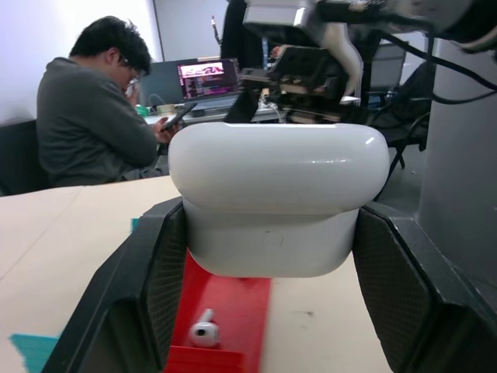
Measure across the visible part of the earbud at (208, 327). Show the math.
Actual span ≈ 1.9 cm
Endpoints: (190, 329), (218, 327)
Span in the image = √((218 - 190)² + (329 - 327)²) = 28 px
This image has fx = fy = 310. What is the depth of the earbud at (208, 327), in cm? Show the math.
Distance from the camera = focal length × actual span / span in the image = 310 × 1.9 / 28 = 21.0 cm
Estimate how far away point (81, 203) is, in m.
0.535
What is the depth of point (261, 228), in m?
0.087
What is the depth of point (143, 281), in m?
0.062
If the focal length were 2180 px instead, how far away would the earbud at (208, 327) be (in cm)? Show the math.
Distance from the camera = focal length × actual span / span in the image = 2180 × 1.9 / 28 = 147.9 cm
